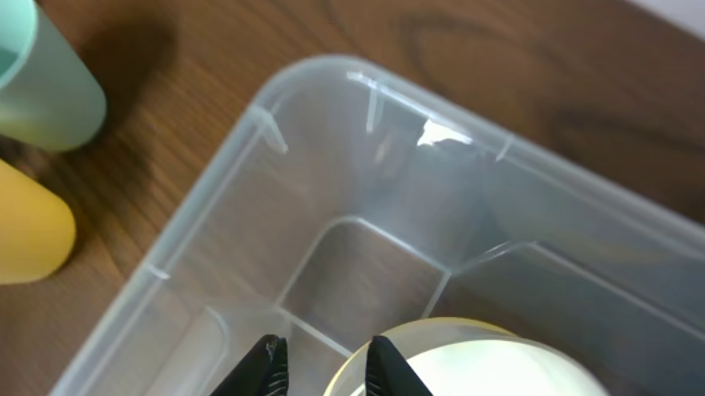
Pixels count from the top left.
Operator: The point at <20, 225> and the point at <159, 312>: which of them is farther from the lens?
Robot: The point at <20, 225> is more distant.
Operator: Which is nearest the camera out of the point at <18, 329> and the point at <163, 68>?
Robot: The point at <18, 329>, by the look of it.
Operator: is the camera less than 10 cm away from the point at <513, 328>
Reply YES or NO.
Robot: NO
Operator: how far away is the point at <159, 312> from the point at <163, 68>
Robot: Just about 21.9 cm.
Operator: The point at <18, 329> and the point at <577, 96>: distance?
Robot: I get 37.1 cm.
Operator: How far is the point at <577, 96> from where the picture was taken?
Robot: Depth: 27.9 cm.
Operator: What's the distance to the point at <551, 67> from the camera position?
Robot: Somewhere near 28.6 cm.
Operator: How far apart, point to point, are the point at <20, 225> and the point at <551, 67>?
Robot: Roughly 31.7 cm.
